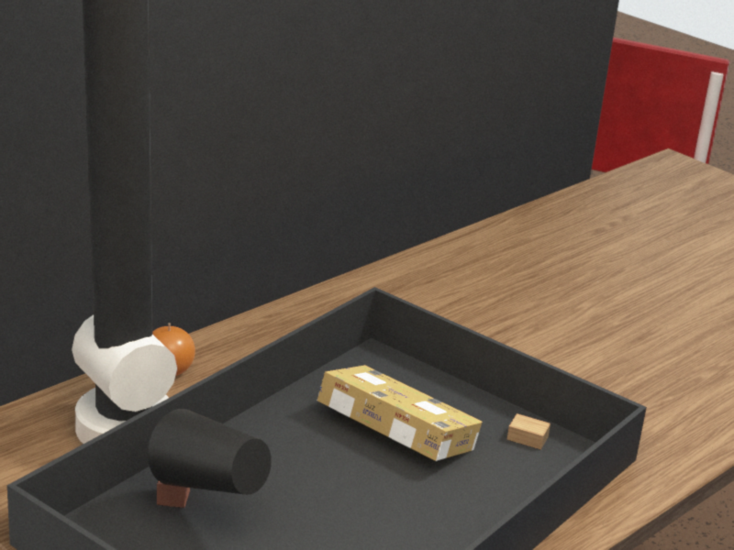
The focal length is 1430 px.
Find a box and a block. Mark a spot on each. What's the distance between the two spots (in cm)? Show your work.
Box: pixel (399, 412), depth: about 163.3 cm
Block: pixel (528, 431), depth: about 168.4 cm
Gap in the image plane: about 15.6 cm
Depth gap = 168.4 - 163.3 = 5.1 cm
Distance = sqrt(gap in the image plane^2 + depth gap^2) = sqrt(15.6^2 + 5.1^2) = 16.4 cm
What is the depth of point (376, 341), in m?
1.88
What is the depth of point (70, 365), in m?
1.97
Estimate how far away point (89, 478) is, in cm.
152.3
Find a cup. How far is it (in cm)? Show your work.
Pixel: (206, 455)
Opposite edges: (148, 443), (270, 458)
Span in pixels = sqrt((270 - 148)^2 + (458 - 443)^2) = 123 px
Real span: about 12.9 cm
Distance from the camera = focal length * real span / span in pixels = 1430 * 12.9 / 123 = 150.0 cm
